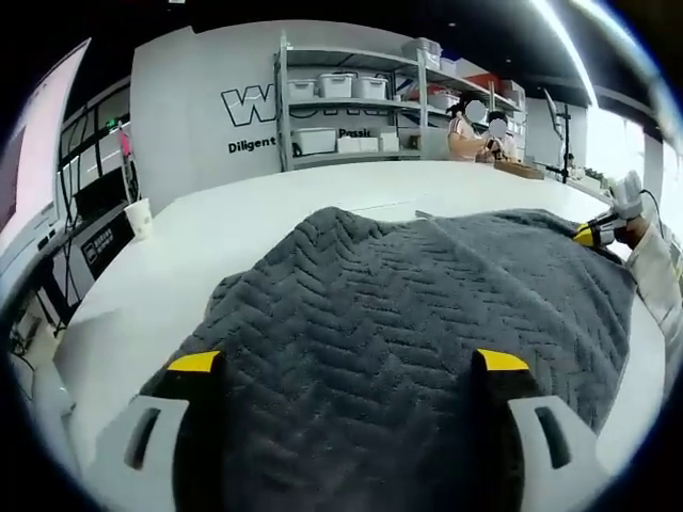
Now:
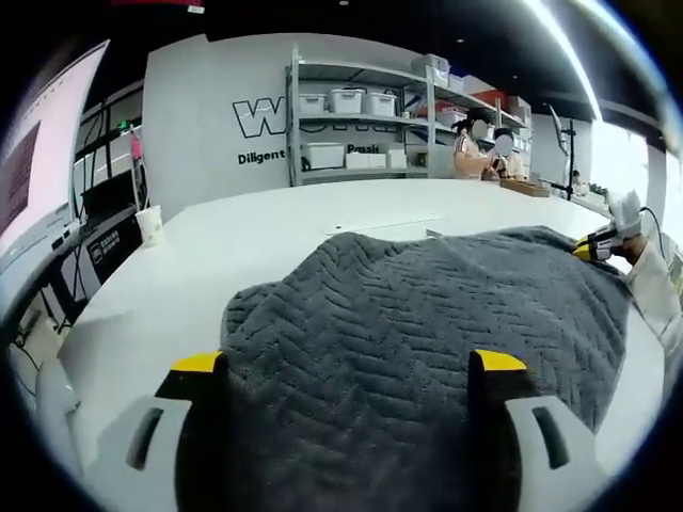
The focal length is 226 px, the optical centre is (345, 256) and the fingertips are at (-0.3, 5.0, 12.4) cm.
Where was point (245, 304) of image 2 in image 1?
[227, 291]
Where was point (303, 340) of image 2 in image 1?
[267, 326]
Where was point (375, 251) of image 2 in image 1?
[358, 230]
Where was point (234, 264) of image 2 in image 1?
[223, 252]
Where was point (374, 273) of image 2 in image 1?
[355, 256]
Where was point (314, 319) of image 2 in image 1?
[282, 303]
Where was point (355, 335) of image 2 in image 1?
[324, 324]
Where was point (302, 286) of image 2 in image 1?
[272, 270]
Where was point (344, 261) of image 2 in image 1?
[322, 242]
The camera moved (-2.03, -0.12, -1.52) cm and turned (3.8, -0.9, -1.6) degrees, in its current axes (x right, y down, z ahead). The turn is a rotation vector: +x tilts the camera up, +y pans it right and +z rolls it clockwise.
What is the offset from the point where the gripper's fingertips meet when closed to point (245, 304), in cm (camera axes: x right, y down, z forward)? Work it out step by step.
In image 1: (227, 291)
Lens distortion: too large to triangulate
Depth by eye ≈ 20.2 cm
Right of the camera ≈ -9.8 cm
Down from the camera ≈ 4.7 cm
Offset = (right, down, depth) − fingertips = (-9.8, 4.7, 20.2) − (-0.3, 5.0, 12.4) = (-9.5, -0.3, 7.8) cm
Would the fingertips close on that exact spot? no
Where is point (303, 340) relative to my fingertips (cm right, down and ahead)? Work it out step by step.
In image 1: (267, 326)
Lens distortion: too large to triangulate
Depth by eye ≈ 15.6 cm
Right of the camera ≈ -3.1 cm
Down from the camera ≈ 6.2 cm
Offset = (right, down, depth) − fingertips = (-3.1, 6.2, 15.6) − (-0.3, 5.0, 12.4) = (-2.8, 1.2, 3.2) cm
Would the fingertips close on that exact spot? no
